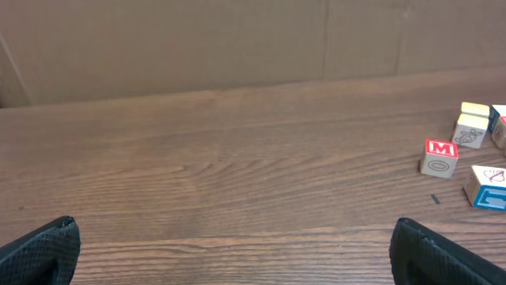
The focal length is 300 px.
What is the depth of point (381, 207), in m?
0.311
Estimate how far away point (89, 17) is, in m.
0.579
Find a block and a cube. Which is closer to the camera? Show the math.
Block: pixel (491, 188), depth ~ 28.4 cm
Cube: pixel (471, 125), depth ~ 36.8 cm
Comparison: 28.4 < 36.8
Closer: block
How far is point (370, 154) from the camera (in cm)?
38.9
